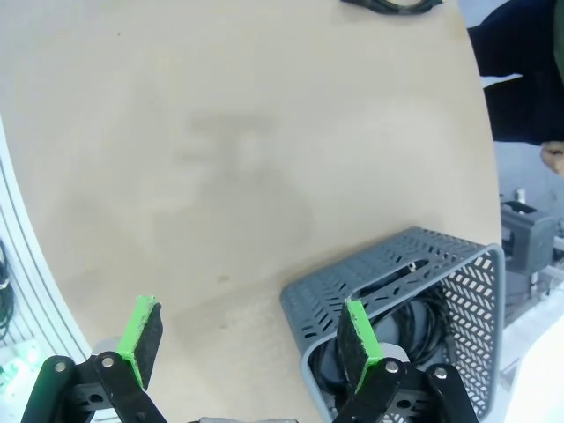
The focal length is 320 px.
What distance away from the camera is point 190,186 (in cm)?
30.6

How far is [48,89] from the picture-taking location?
0.847 ft

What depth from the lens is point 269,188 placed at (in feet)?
1.057

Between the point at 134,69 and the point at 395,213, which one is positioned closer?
the point at 134,69

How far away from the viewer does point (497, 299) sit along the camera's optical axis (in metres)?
0.288

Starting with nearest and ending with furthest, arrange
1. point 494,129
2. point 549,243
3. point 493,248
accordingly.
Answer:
point 493,248 → point 494,129 → point 549,243

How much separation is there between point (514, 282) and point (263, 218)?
2.043 m

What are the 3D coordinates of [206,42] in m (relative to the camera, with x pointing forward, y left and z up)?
(0.285, 0.078, 0.177)

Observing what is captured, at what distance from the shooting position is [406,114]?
1.106ft

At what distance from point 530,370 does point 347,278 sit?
729 mm

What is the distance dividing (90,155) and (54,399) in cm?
27.5

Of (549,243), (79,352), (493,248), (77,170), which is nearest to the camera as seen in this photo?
(493,248)

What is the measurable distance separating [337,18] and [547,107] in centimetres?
53.6

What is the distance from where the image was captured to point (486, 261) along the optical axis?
29.0cm

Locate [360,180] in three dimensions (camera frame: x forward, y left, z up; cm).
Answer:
(34.0, -8.4, 4.1)

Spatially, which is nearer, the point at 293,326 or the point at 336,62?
the point at 293,326

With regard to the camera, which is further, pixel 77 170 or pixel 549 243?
pixel 549 243

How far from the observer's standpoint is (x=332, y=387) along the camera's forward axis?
0.379m

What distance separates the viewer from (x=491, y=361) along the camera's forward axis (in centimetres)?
31.8

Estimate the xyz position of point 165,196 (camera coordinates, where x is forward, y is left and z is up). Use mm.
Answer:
(303, 118, 21)

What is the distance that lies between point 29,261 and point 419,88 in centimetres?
49.8

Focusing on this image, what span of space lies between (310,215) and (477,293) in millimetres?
217

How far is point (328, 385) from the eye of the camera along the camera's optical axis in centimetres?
37.6
